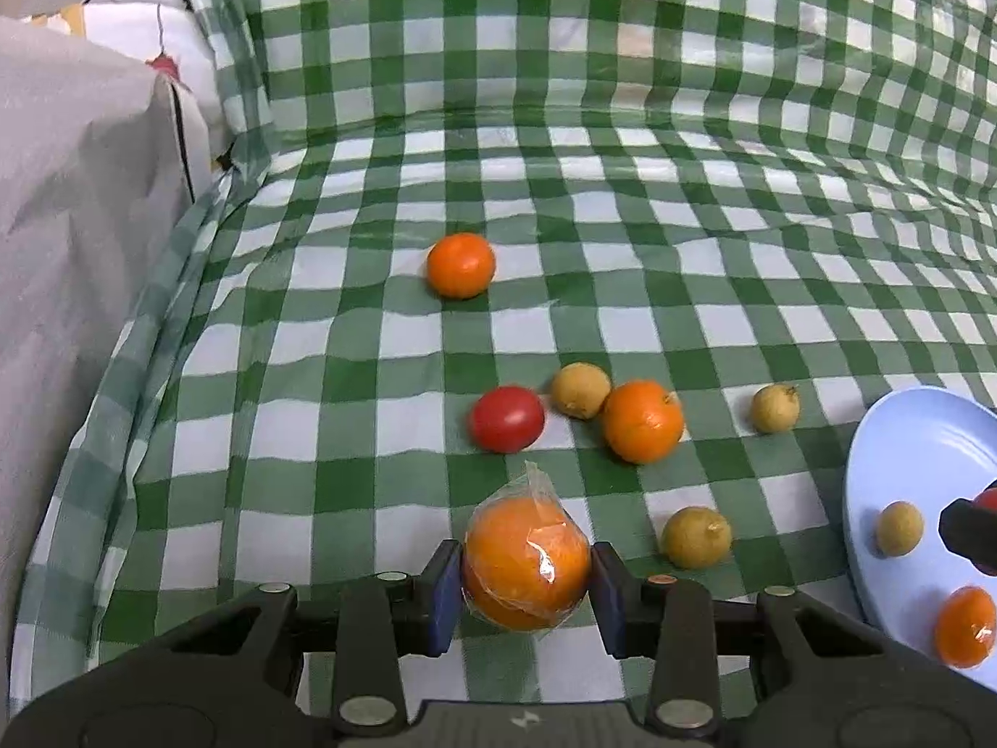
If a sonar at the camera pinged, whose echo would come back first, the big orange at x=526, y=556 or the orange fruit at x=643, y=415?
The big orange.

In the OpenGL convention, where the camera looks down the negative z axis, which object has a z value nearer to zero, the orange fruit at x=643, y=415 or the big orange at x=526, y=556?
The big orange.

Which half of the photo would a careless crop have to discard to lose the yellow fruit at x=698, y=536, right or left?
Right.

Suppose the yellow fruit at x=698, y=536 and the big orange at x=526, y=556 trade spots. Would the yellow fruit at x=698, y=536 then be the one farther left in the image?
Yes.

